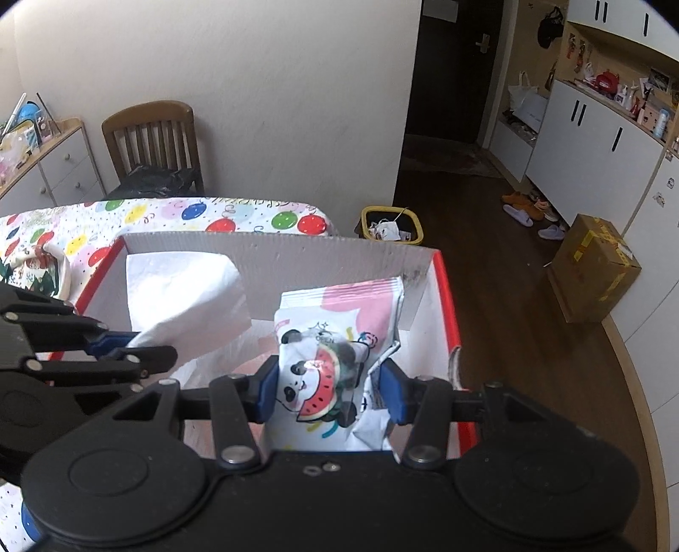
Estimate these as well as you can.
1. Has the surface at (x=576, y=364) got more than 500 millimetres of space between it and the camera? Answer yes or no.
yes
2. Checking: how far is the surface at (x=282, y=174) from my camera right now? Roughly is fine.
approximately 1152 millimetres
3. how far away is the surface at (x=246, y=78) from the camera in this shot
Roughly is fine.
approximately 859 millimetres
